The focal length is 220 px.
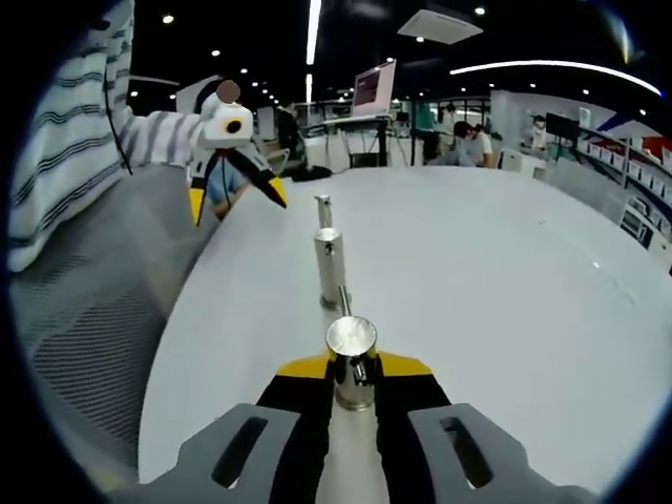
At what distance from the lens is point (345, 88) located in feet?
13.58

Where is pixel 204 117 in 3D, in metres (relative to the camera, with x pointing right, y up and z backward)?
(-0.200, 0.196, -0.219)

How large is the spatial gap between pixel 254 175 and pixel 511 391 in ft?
1.25

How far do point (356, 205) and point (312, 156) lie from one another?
6.169 feet

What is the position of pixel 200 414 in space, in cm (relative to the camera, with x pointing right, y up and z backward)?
(-9.8, -10.5, -9.6)

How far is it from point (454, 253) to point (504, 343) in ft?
0.43

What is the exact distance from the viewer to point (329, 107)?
4329mm

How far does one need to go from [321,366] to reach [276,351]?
0.234 feet

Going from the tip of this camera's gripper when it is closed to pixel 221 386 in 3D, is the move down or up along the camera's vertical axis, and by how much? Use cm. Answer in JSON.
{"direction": "down", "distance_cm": 2.9}

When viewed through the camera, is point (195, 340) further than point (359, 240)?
No

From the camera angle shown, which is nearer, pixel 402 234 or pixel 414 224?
pixel 402 234

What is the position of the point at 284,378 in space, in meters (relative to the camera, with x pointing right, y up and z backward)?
(-0.026, -0.050, -0.079)

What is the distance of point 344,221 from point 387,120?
57.0 cm

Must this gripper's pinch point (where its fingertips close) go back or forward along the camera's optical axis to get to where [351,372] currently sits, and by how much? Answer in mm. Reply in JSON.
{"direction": "back", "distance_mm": 37}

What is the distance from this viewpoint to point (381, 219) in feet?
1.07

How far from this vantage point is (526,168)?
231.3 centimetres

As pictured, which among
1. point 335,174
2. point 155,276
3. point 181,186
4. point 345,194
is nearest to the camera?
point 155,276

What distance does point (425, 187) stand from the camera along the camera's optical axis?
1.550 feet

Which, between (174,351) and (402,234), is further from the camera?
(402,234)

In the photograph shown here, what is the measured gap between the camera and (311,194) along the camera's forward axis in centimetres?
45.7

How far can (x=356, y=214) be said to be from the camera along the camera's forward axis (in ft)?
1.14

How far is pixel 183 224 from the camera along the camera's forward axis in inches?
11.06

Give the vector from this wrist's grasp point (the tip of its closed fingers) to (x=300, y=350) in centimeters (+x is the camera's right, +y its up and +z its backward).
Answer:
(-3.7, -0.5, -2.2)

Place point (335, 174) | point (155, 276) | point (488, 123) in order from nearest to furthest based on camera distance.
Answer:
1. point (155, 276)
2. point (335, 174)
3. point (488, 123)

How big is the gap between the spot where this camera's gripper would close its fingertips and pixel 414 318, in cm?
6.5

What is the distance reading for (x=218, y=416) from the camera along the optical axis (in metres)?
0.10

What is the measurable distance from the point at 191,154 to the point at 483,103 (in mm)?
5838
